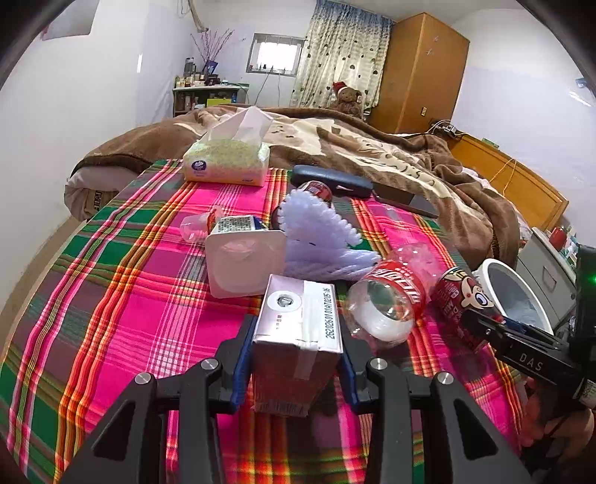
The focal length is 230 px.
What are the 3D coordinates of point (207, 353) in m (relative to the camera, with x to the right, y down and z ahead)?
(-0.064, 0.067, 0.148)

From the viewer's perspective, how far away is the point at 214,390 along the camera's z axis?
6.6 centimetres

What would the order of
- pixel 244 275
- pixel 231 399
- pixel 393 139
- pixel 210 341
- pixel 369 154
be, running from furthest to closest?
pixel 393 139 > pixel 369 154 > pixel 244 275 > pixel 210 341 > pixel 231 399

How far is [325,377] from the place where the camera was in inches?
3.59

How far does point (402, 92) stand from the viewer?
1.475 m

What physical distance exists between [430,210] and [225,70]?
2.668 metres

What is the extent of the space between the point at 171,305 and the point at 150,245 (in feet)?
0.287

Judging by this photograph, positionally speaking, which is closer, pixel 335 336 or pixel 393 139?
pixel 335 336

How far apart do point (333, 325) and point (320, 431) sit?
88mm

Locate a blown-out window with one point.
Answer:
[276,55]

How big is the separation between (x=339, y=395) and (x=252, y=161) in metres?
0.323

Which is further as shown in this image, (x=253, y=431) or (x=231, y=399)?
(x=253, y=431)

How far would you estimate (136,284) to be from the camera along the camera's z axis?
174 millimetres

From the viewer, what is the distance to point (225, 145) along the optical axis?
1.056ft

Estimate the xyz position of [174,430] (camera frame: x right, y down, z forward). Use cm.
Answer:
(-7.4, 10.3, 9.7)

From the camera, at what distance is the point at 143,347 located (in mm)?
136

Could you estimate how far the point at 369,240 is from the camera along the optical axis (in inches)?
11.65

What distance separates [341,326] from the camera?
10.2cm
